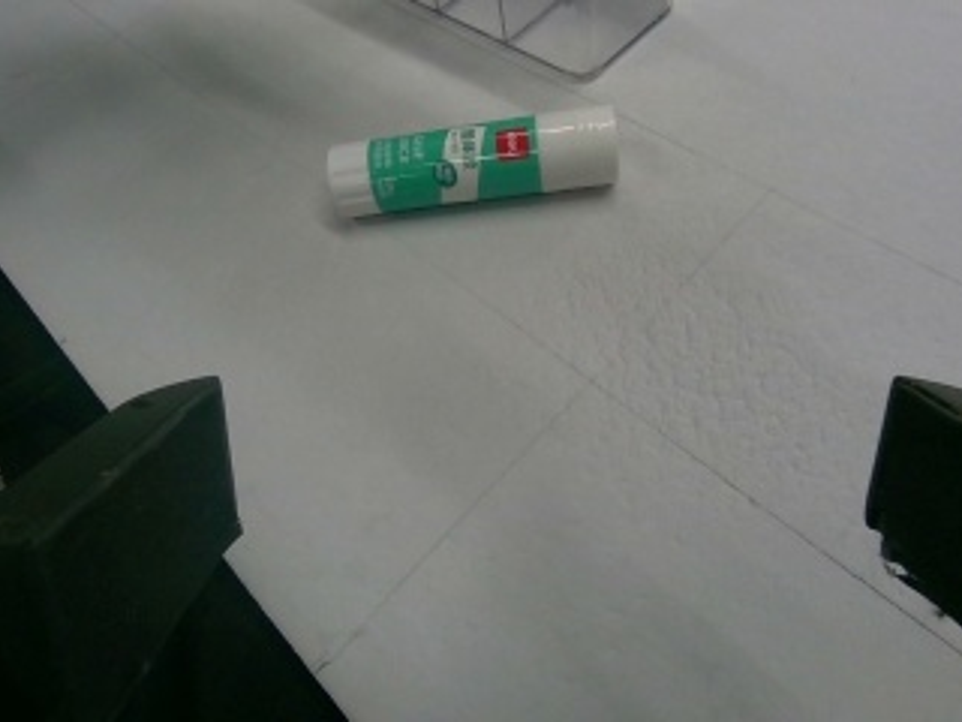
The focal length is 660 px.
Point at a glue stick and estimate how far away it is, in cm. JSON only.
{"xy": [467, 157], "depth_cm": 21.2}
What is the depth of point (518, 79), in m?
0.26
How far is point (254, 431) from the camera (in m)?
0.20
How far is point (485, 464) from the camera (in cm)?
18.5
